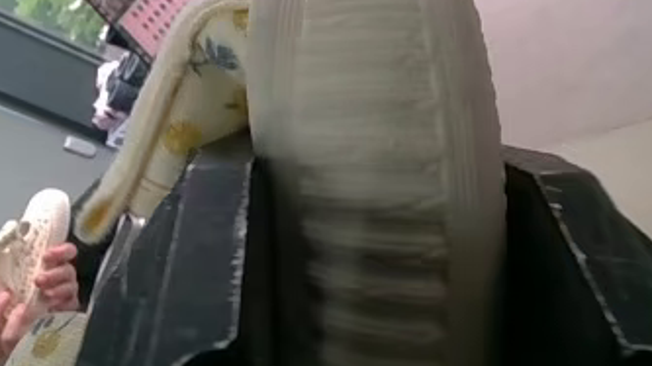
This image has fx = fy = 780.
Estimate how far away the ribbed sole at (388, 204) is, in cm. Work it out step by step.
Physical size ≈ 2.1 cm
Opposite edges: (288, 214), (502, 194)
Size in pixels = √((502 - 288)² + (214 - 194)²) = 215 px
Depth = focal length × physical size / size in pixels = 780 × 2.1 / 215 = 7.6 cm
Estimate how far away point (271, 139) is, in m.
0.08
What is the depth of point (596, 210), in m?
0.07
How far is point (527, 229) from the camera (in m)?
0.08
